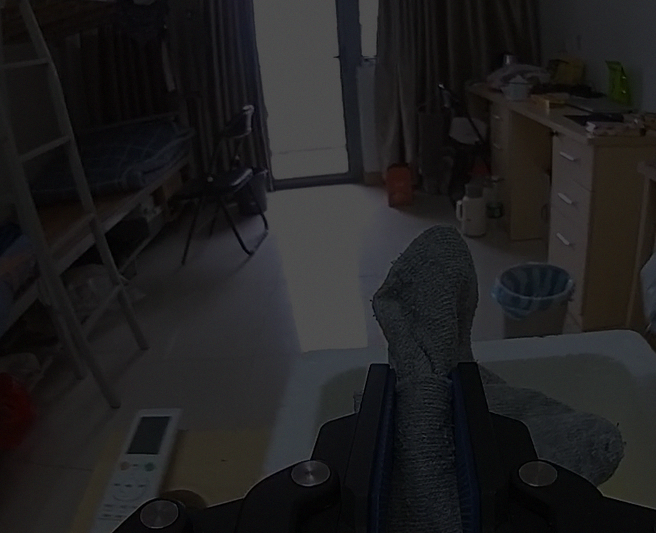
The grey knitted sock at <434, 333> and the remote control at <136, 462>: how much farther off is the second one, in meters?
0.25
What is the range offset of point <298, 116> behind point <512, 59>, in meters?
0.76
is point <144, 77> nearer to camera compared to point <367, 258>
no
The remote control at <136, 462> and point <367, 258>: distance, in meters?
2.16
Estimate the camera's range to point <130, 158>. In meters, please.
2.80
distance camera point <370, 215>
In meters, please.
3.03
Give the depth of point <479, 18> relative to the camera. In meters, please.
2.99
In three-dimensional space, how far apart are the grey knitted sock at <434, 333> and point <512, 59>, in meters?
3.21
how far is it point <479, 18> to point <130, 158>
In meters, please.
2.46
